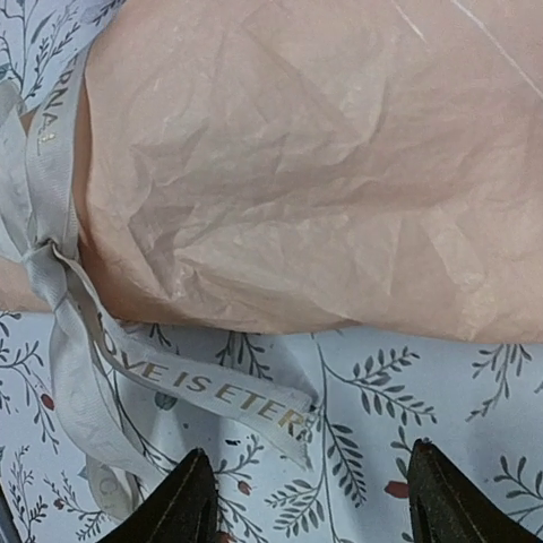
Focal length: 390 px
are your jaws right of the peach-tan paper at (x=439, y=169)? (Y/N)
N

what vertical direction in the picture gets the gripper away from the peach-tan paper at (x=439, y=169), down or up?
down

As seen in this image, should the gripper go up or down to move toward the printed white ribbon at (x=17, y=181)?
up

Across the image, toward the peach-tan paper at (x=439, y=169), which way does the printed white ribbon at (x=17, y=181) need to go? Left or right?
right

